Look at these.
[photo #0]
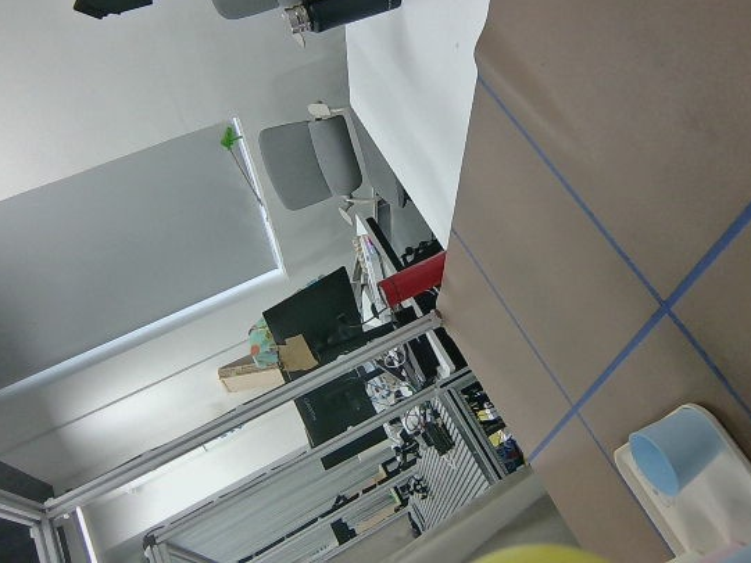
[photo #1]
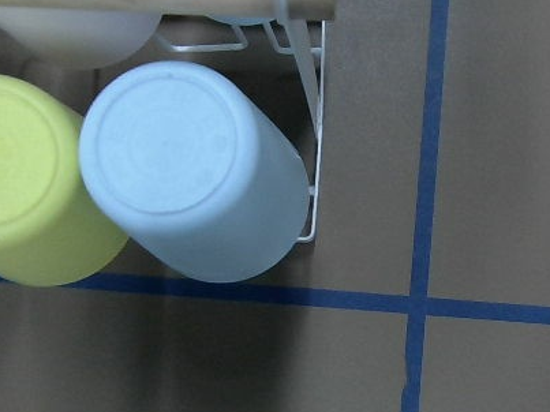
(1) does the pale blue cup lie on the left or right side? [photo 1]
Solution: left
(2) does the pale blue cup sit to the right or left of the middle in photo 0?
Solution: right
